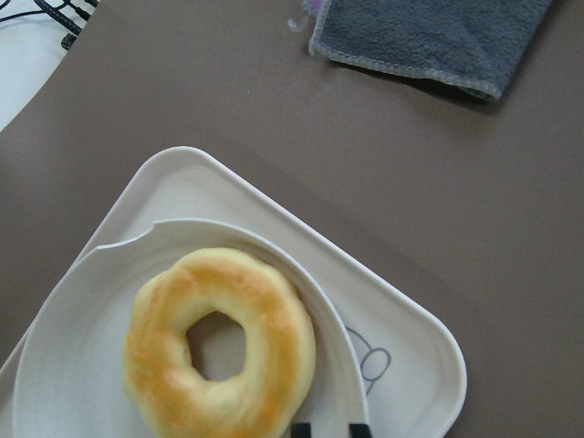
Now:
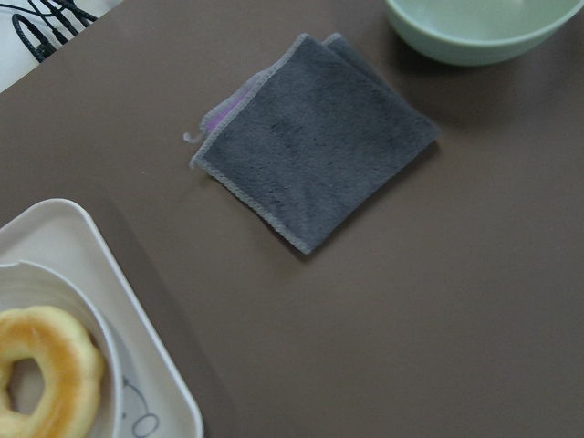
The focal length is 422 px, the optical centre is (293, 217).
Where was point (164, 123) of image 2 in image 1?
[253, 29]
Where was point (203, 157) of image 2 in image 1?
[320, 39]
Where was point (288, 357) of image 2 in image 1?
[523, 226]
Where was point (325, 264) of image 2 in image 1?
[523, 104]
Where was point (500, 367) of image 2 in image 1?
out of view
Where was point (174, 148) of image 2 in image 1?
[276, 50]
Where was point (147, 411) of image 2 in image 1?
[370, 348]
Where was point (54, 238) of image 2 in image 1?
[175, 197]
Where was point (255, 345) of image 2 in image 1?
[473, 227]
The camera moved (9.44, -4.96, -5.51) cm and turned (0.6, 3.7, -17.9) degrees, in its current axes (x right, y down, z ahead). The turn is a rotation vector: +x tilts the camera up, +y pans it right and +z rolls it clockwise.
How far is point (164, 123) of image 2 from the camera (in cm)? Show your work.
Match in image 1: (253, 29)
Lens distortion: small
Without the rotation = (253, 29) rotated by (-0.6, -3.7, 17.9) degrees = (285, 26)
Disparity in x = 285 - 164 = 121 px
Pixels from centre = 285 - 293 = -8 px
Depth = (focal length × move right - pixels from centre × move ahead) / disparity = (422 × 9.44 - (-8) × (-5.51)) / 121 = (3983.68 - 44.08) / 121 = 3939.6 / 121 = 32.6 cm
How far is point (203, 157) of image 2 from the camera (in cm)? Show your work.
Match in image 1: (320, 39)
Lens distortion: small
Without the rotation = (320, 39) rotated by (-0.6, -3.7, 17.9) degrees = (345, 58)
Disparity in x = 345 - 203 = 142 px
Pixels from centre = 345 - 293 = 52 px
Depth = (focal length × move right - pixels from centre × move ahead) / disparity = (422 × 9.44 - 52 × (-5.51)) / 142 = (3983.68 - (-286.52)) / 142 = 4270.2 / 142 = 30.1 cm
